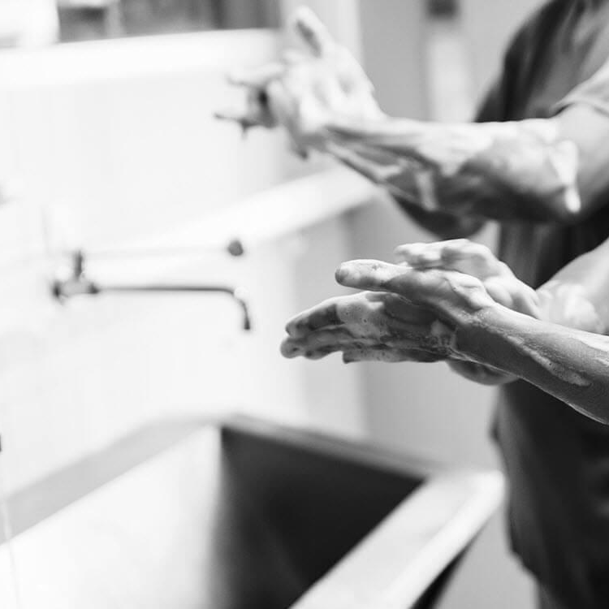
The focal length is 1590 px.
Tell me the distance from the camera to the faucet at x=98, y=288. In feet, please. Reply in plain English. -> Roughly 5.7 feet from the viewpoint.
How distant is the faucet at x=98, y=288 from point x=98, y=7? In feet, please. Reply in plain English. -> I get 1.5 feet.
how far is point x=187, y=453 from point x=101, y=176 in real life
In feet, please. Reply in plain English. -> Close to 1.2 feet.
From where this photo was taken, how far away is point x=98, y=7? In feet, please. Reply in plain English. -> Depth: 6.7 feet.
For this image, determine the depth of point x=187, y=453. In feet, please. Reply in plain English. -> Around 6.2 feet.
